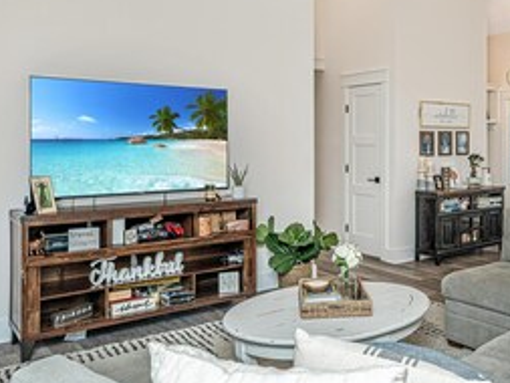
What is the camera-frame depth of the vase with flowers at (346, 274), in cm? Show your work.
Opposite edges: (347, 242), (346, 297)
Actual size parallel to the image plane ≈ 27.5 cm
Apparent size = √((347 - 346)² + (297 - 242)²) = 55 px
Focal length ≈ 580 px
Distance from the camera = focal length · actual size / apparent size = 580 · 27.5 / 55 = 290.0 cm
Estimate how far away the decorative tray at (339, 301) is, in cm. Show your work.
Opposite edges: (297, 299), (370, 297)
Actual size parallel to the image plane ≈ 35.5 cm
Apparent size = √((370 - 297)² + (299 - 297)²) = 73 px
Distance from the camera = focal length · actual size / apparent size = 580 · 35.5 / 73 = 282.1 cm
